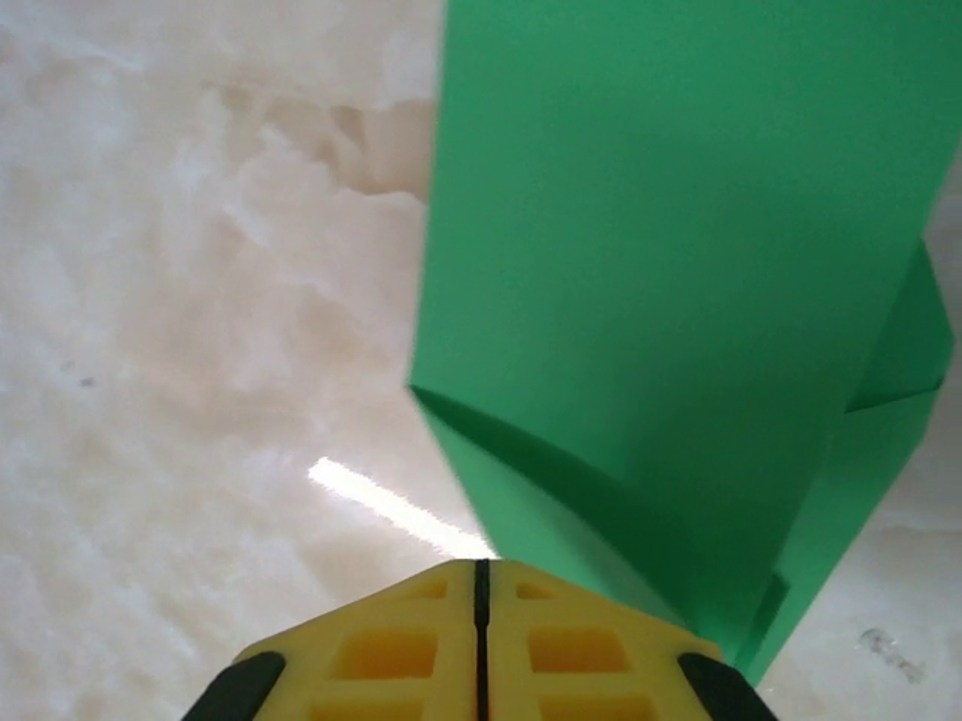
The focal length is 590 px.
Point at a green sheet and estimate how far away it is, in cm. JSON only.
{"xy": [683, 322], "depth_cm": 9.7}
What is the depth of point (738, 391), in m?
0.093
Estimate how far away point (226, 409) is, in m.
0.175
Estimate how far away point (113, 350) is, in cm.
18.6
